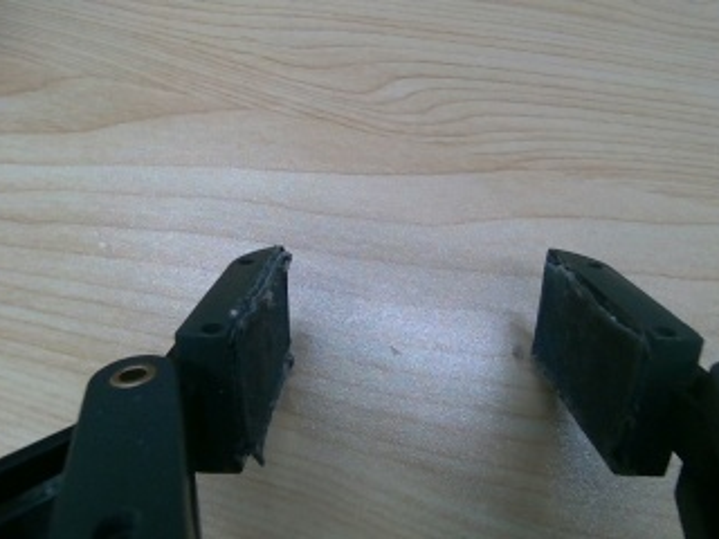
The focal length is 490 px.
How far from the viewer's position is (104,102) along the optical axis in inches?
5.76

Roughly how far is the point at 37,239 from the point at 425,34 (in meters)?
0.129

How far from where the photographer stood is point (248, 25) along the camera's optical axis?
16.3cm

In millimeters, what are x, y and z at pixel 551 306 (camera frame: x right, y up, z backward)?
(35, -7, -89)

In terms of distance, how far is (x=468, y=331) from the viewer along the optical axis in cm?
10.9

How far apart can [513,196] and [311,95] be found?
6.7 centimetres

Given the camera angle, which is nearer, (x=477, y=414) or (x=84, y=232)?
(x=477, y=414)

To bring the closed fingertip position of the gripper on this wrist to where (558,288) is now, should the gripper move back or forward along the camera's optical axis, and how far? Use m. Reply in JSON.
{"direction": "back", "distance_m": 0.025}

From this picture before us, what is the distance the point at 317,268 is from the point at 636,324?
0.071 m

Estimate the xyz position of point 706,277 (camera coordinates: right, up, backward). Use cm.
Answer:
(8.4, -0.2, -11.5)

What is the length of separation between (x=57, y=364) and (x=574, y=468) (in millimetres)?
110

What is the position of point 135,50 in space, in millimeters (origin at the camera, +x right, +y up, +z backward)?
(-71, 70, -158)

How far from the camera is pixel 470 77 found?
5.88 inches

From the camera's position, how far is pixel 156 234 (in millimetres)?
123

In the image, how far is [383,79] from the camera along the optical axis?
0.489 feet

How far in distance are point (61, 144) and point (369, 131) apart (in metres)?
0.086

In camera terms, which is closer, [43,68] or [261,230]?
[261,230]

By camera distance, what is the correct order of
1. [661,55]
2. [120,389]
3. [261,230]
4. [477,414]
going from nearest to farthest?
1. [120,389]
2. [477,414]
3. [261,230]
4. [661,55]

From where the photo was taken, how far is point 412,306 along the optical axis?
0.368ft

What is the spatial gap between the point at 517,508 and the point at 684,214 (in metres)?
0.087

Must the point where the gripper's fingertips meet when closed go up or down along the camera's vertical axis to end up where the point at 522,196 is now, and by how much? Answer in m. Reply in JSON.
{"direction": "up", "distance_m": 0.026}

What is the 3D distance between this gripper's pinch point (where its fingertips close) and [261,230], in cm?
4.2

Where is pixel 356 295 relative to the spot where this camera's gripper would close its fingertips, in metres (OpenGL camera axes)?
(-0.013, 0.000, -0.002)

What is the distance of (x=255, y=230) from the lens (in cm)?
12.3

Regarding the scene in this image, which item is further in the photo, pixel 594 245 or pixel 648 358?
pixel 594 245

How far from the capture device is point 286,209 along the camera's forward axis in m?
0.126

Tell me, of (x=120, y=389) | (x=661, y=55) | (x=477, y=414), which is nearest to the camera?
(x=120, y=389)
